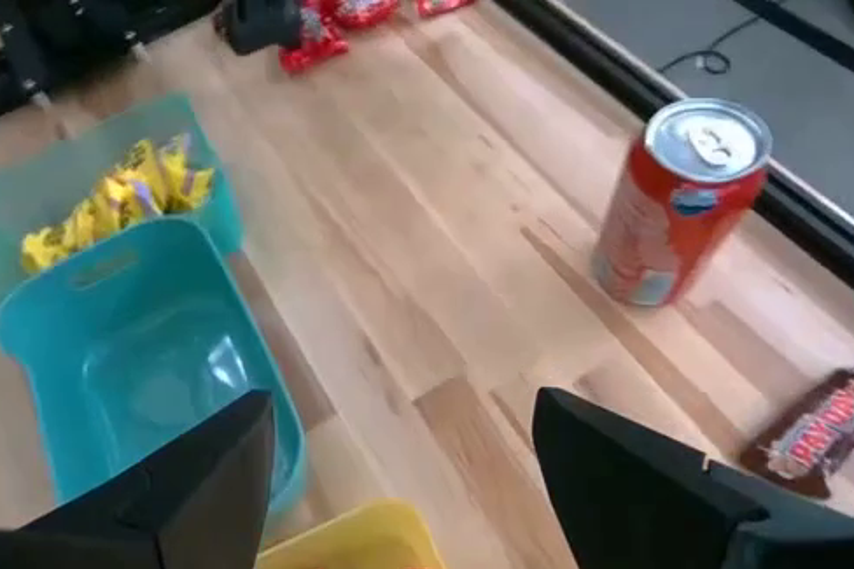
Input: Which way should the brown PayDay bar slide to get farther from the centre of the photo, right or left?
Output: Right.
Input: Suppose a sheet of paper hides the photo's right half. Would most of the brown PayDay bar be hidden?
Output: Yes.
